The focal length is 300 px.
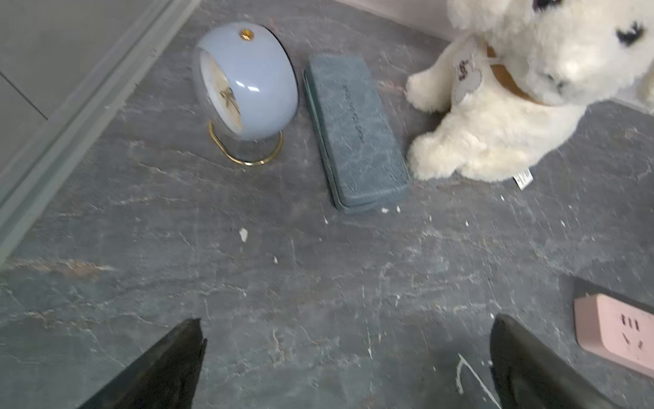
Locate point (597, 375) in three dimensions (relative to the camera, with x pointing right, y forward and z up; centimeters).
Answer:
(23.7, 25.9, -13.8)

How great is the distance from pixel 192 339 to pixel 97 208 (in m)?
0.208

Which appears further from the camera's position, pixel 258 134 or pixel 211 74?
pixel 258 134

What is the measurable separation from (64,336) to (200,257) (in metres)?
0.090

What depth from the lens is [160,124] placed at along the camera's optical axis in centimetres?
28.1

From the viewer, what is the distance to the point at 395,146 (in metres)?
0.270

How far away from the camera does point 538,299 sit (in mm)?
275

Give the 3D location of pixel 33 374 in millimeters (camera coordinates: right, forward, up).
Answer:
(-182, 209, -97)

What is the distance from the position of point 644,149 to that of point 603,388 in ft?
1.071

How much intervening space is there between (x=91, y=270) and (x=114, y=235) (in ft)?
0.085

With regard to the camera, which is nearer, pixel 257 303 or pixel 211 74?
pixel 211 74

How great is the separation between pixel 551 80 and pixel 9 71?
431 millimetres

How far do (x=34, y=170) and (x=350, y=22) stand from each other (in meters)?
0.363

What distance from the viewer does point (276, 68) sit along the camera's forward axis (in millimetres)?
213

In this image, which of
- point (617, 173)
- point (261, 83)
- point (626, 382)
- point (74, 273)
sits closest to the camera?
point (261, 83)

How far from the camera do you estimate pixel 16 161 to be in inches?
11.28

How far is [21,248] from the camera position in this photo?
0.758 feet

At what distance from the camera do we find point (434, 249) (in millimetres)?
277

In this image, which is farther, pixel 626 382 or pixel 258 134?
pixel 626 382

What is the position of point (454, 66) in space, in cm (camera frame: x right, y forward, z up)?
(11.8, 25.6, 12.0)

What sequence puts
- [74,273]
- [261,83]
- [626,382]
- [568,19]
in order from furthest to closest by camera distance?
[626,382] > [74,273] > [261,83] > [568,19]

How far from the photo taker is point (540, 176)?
1.083 feet

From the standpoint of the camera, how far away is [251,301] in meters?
0.240
